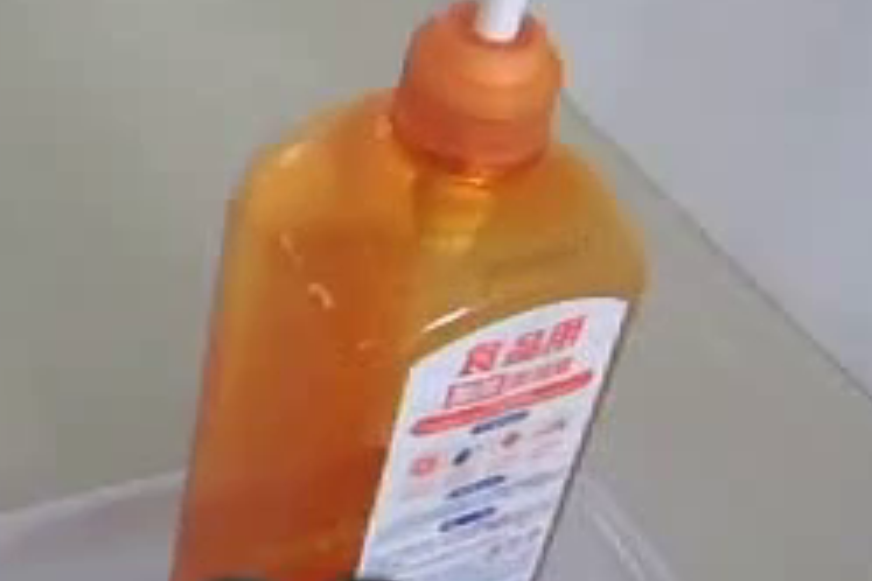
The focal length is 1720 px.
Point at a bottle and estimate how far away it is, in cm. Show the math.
Position in the image: (432, 274)
Endpoints: (229, 220), (610, 360)
Apparent size = √((610 - 229)² + (360 - 220)²) = 406 px
Real size ≈ 9.9 cm
Distance from the camera = focal length × real size / apparent size = 1720 × 9.9 / 406 = 41.9 cm
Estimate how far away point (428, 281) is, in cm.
38.7
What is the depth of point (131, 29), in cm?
83.1
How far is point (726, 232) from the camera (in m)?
0.754
